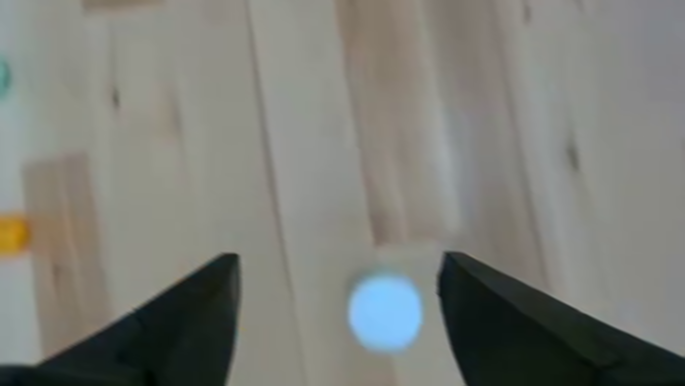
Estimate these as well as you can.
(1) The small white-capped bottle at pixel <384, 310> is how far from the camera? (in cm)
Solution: approx. 17.1 cm
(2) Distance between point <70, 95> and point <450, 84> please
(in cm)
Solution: approx. 19.7 cm
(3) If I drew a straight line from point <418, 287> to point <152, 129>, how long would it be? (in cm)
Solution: approx. 15.6 cm
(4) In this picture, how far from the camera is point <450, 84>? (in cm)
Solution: approx. 24.0 cm
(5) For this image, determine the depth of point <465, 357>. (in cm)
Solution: approx. 9.5 cm
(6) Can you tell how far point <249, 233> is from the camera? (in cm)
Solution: approx. 23.4 cm
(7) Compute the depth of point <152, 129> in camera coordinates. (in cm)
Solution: approx. 23.6 cm
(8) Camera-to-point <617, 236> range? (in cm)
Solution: approx. 23.6 cm
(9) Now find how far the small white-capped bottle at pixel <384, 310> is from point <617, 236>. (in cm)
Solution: approx. 13.4 cm
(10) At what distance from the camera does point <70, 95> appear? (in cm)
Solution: approx. 23.7 cm
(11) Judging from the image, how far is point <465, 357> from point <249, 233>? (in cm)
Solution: approx. 15.6 cm
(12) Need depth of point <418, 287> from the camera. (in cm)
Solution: approx. 23.4 cm
